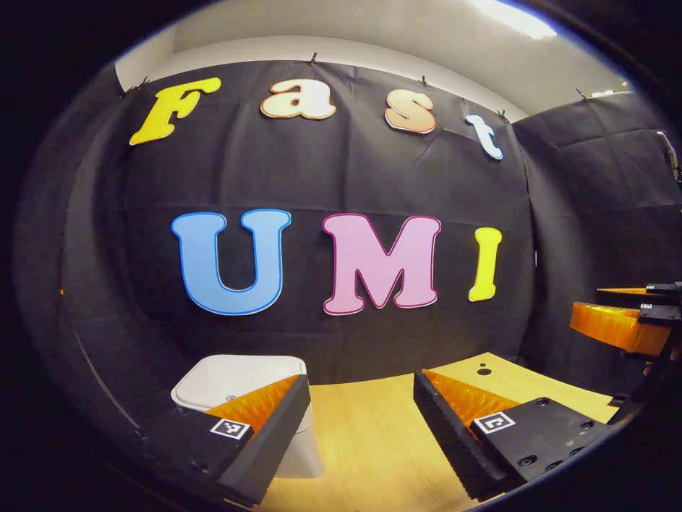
The offset in depth of point (411, 368) relative to point (171, 215) is 22.8 cm.
Of the pair point (293, 359) and the white bin at (242, 384), the one farther out is point (293, 359).
Of point (479, 322) and point (402, 99), the one sitting further away is point (479, 322).
A straight line from point (171, 215) to the white bin at (242, 384) would be 52.1 cm long.
Measured point to point, point (316, 367) and point (285, 269) are 37.3 cm apart.
The camera is separated from point (316, 367) by 66.2 cm.
The z-distance from the camera to point (285, 269) is 60.5 cm.
